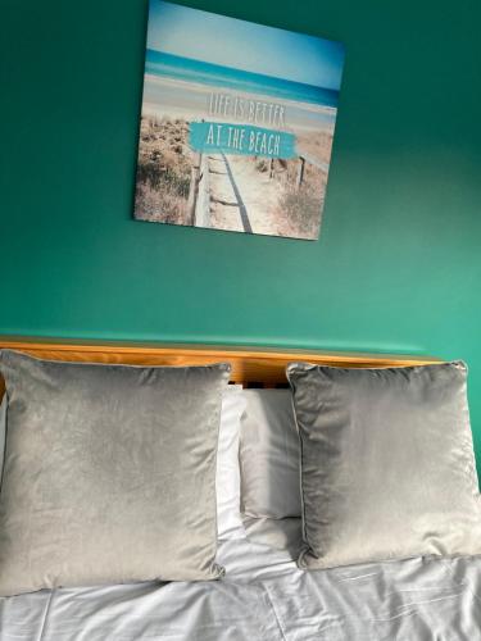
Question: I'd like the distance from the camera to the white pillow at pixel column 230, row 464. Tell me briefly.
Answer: Around 1.98 m.

